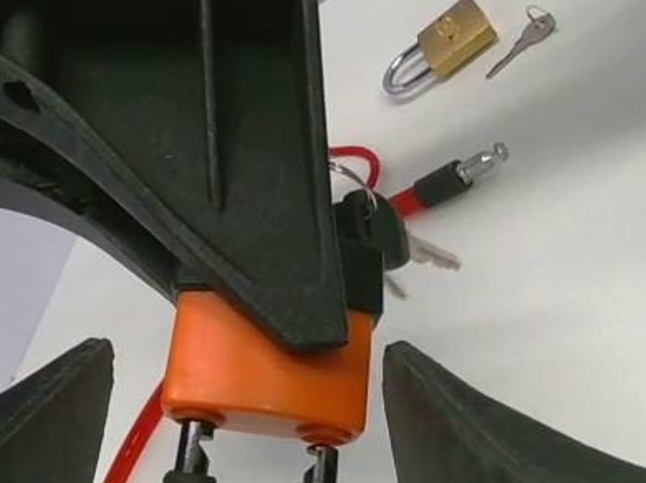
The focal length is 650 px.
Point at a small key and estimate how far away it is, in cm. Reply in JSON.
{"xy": [540, 28], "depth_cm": 34.2}
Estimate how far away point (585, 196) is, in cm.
26.9
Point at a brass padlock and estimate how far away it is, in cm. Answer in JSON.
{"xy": [462, 30], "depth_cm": 37.2}
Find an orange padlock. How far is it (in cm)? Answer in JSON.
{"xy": [234, 377], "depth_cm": 12.5}
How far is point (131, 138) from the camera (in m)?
0.134
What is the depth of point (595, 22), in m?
0.318
